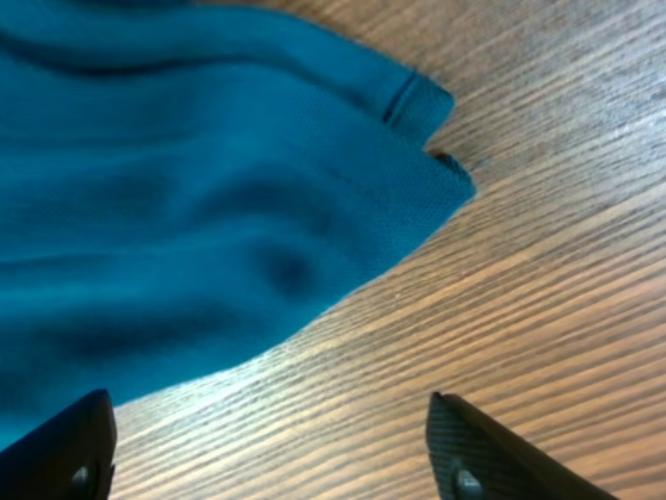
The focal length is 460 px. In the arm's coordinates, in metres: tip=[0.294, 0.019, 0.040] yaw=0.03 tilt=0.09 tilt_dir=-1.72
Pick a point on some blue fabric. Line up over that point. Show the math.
Blue fabric: pixel (137, 171)
Going straight down, the gripper lands at: (283, 285)
Gap right in the picture ~ -0.039 m
Gap up in the picture ~ 0.034 m
Picture right, in the arm's axes = (cos(yaw), sin(yaw)) = (cos(0.03), sin(0.03)) = (1.000, 0.030)
Picture up, in the arm's axes = (-sin(yaw), cos(yaw)) = (-0.030, 1.000)
Move = gap right * picture right + gap up * picture up = -0.039 * (1.000, 0.030) + 0.034 * (-0.030, 1.000) = (-0.040, 0.033) m
New position = tip + move = (0.294, 0.019) + (-0.040, 0.033) = (0.254, 0.052) m
Distance to move = sqrt((-0.040)**2 + 0.033**2) = 0.052 m
Lined up already (within 0.02 m)? 0.052 >= 0.02, so no
